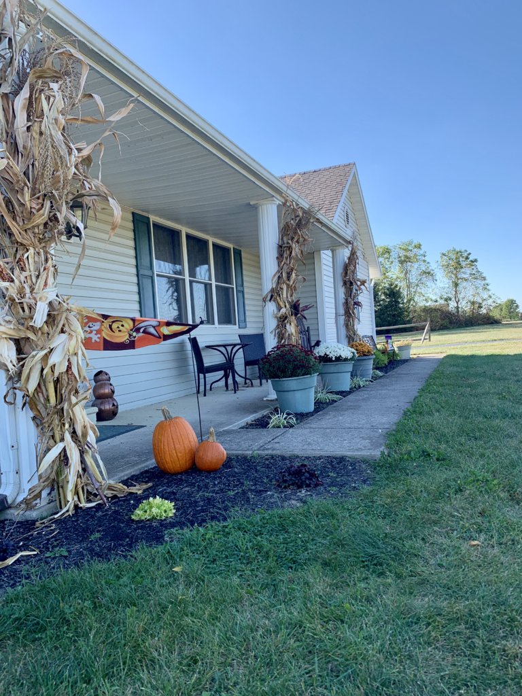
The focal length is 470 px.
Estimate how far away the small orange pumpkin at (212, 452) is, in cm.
310.2
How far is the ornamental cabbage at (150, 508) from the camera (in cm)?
240.4
